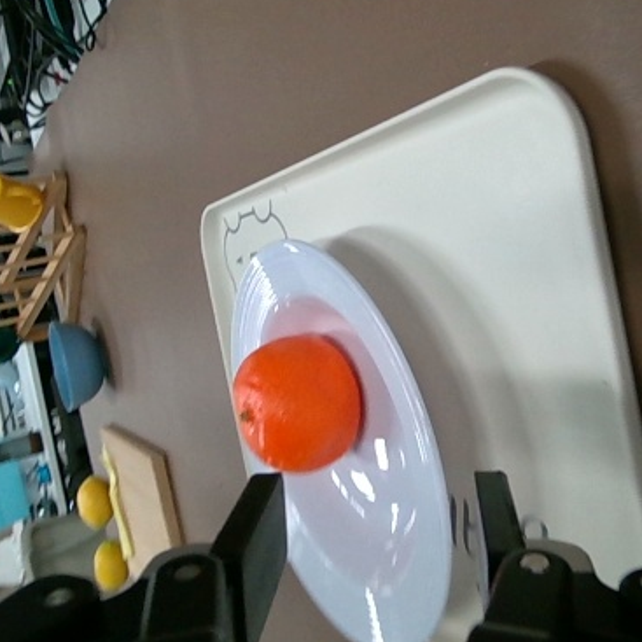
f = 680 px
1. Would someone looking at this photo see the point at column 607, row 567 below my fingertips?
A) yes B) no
A
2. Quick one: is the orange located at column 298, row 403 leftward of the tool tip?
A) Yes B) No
A
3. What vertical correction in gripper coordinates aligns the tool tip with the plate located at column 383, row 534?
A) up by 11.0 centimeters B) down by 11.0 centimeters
B
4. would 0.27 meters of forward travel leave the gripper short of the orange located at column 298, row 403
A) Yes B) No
B
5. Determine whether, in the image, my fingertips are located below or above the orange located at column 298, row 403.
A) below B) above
A
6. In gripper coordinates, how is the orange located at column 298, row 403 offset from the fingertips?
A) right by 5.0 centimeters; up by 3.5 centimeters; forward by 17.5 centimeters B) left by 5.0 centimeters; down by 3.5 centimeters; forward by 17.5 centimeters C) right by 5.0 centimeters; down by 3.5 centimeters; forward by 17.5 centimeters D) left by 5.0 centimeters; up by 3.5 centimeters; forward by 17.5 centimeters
B
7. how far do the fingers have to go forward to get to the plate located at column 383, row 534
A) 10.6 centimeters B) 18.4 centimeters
B
